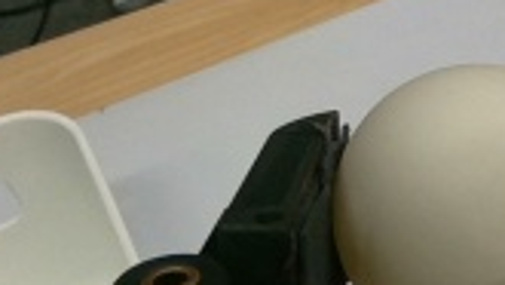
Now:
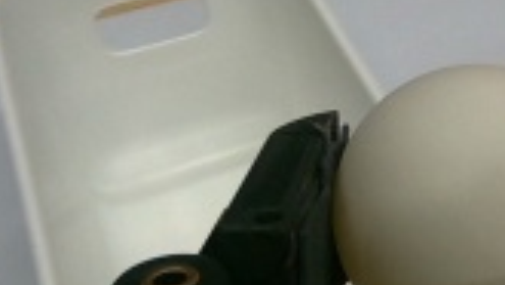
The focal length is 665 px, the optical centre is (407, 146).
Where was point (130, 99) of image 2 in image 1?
out of view
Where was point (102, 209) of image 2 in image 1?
out of view
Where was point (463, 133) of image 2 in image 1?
moved
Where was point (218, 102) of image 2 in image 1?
[56, 281]
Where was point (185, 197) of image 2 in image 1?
out of view
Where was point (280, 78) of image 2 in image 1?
[120, 251]
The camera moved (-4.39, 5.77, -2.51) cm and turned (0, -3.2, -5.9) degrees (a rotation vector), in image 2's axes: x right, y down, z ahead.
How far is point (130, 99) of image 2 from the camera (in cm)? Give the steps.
Same point in image 1: out of view, so can't triangulate
Depth by eye ≈ 26.8 cm
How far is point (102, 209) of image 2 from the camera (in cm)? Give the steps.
Same point in image 1: out of view, so can't triangulate
Depth by eye ≈ 26.6 cm
